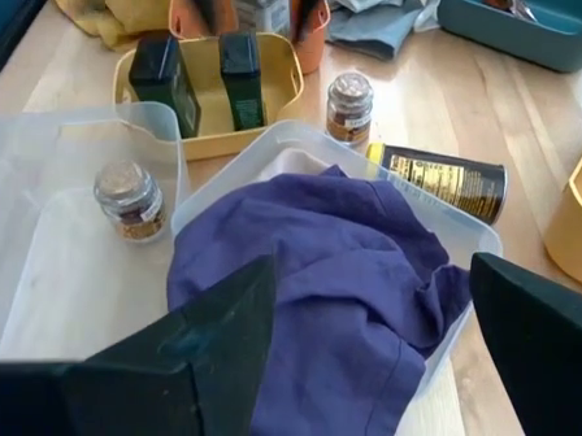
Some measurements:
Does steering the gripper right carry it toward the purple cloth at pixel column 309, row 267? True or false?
false
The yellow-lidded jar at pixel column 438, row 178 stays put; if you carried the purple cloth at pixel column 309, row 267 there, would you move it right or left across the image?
right
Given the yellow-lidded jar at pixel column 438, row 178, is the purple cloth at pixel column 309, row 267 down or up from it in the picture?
down
